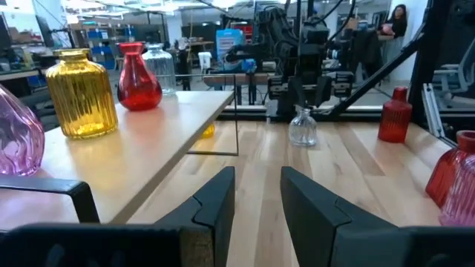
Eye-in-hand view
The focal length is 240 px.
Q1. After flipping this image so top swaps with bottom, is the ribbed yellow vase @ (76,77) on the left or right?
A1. left

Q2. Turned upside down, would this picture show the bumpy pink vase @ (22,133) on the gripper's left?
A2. no

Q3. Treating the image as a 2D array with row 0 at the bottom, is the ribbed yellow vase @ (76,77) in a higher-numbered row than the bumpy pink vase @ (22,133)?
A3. yes

